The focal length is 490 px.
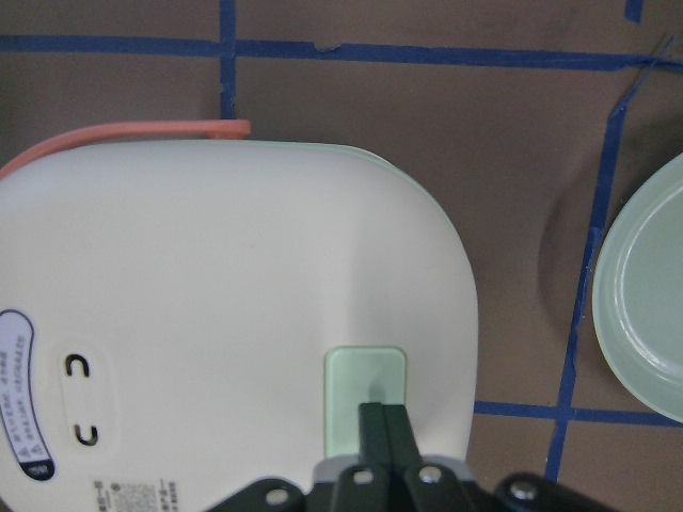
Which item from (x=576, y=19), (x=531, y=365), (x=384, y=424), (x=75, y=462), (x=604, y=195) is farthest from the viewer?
(x=531, y=365)

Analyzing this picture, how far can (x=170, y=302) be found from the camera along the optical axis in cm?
15.7

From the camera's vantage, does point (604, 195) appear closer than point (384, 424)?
No

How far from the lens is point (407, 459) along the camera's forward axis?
12.4cm

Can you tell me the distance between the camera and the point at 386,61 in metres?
0.307

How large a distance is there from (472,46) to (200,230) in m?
0.226

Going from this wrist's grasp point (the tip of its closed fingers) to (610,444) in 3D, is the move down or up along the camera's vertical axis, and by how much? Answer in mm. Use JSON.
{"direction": "down", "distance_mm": 81}

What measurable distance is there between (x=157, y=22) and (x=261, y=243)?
229mm

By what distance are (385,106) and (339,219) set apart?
0.182m

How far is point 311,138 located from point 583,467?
0.313 m

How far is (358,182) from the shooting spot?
158 millimetres

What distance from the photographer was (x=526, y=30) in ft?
0.977

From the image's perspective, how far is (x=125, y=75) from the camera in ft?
1.041

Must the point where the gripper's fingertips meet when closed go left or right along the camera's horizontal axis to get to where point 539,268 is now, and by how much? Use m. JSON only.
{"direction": "right", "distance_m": 0.119}

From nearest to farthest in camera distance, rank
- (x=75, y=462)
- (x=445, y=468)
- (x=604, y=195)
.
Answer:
1. (x=445, y=468)
2. (x=75, y=462)
3. (x=604, y=195)

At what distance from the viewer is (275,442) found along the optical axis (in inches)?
6.53

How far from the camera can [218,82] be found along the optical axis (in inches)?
12.41

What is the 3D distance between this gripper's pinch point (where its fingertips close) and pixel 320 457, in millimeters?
23

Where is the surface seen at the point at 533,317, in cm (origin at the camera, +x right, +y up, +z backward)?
(12.8, -4.5, -34.2)

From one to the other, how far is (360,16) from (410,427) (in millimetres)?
252

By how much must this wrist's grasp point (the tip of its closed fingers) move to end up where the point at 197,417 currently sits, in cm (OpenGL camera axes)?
(-6.1, 0.5, -0.5)

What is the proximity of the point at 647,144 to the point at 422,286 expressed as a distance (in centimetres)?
23.7

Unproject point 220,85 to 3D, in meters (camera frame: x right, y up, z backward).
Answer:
(-0.082, 0.107, -0.316)

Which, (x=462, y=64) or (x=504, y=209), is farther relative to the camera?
(x=504, y=209)

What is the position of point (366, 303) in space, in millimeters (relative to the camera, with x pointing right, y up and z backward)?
(6, -16, -156)

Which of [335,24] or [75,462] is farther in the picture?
[335,24]

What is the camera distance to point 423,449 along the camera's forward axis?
0.551 feet
